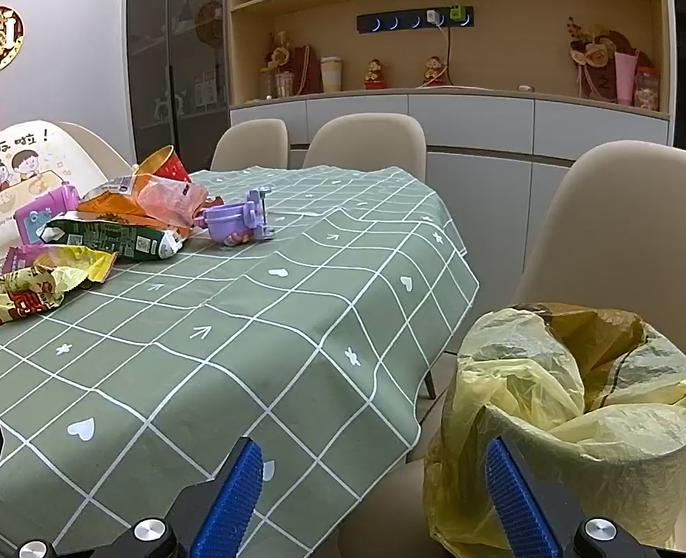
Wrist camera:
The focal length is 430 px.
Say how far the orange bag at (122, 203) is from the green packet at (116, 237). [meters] The distance of the orange bag at (122, 203) from the green packet at (116, 237) is about 0.036 meters.
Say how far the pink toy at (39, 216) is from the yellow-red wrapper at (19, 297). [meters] The distance of the pink toy at (39, 216) from the yellow-red wrapper at (19, 297) is about 0.223 meters.
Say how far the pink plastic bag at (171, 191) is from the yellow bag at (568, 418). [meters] The distance of the pink plastic bag at (171, 191) from the yellow bag at (568, 418) is about 0.407 meters.
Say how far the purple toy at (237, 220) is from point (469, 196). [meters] The distance of the purple toy at (237, 220) from point (469, 196) is about 1.089 meters.
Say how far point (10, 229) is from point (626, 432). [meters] The distance of point (10, 229) from point (626, 432) is about 0.813 meters.
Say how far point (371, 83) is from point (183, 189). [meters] The distance of point (371, 83) from point (183, 189) is about 1.410 meters.
